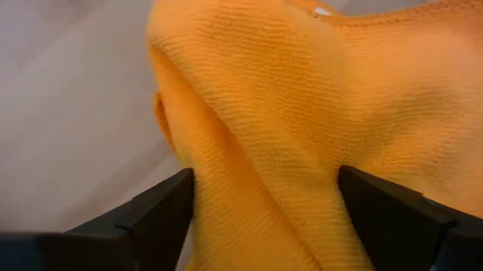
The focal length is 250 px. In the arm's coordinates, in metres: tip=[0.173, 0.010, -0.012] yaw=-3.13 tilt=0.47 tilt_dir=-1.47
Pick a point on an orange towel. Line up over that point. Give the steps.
Orange towel: at (249, 211)
Spot straight below the gripper: (265, 180)
Error right in the image ≈ -0.007 m
Error up in the image ≈ -0.013 m
Image right, in the arm's axes = (cos(yaw), sin(yaw)) = (cos(-3.13), sin(-3.13)) = (-1.000, -0.012)
Image up, in the arm's axes = (-sin(yaw), cos(yaw)) = (0.012, -1.000)
Move = error right · image right + error up · image up = -0.007 · (-1.000, -0.012) + (-0.013) · (0.012, -1.000) = (0.007, 0.013) m
New position = tip + move = (0.173, 0.010) + (0.007, 0.013) = (0.180, 0.023) m
Length of the move = √(0.007² + 0.013²) = 0.015 m
Lined up before moving (within 0.02 m)? 0.015 < 0.02, so yes
